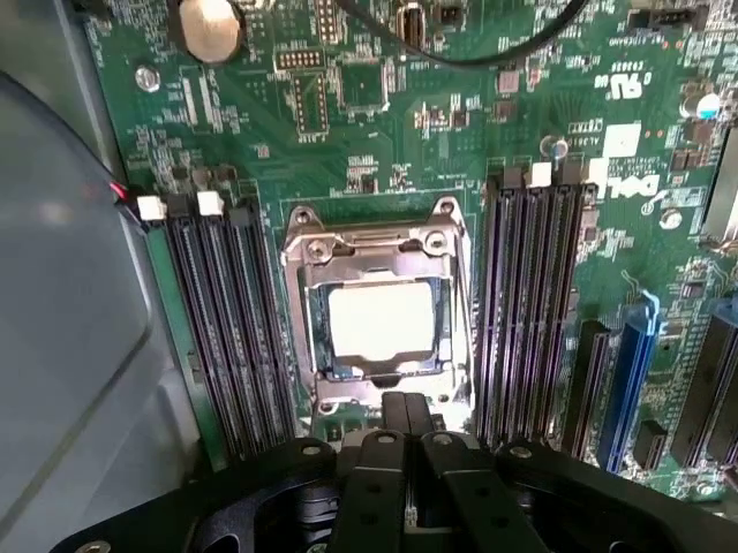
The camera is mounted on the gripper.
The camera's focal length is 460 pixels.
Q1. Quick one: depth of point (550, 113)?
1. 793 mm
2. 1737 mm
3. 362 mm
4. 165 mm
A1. 4.

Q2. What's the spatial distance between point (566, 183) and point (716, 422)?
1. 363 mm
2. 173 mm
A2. 2.

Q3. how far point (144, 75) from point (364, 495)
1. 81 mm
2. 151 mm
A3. 2.

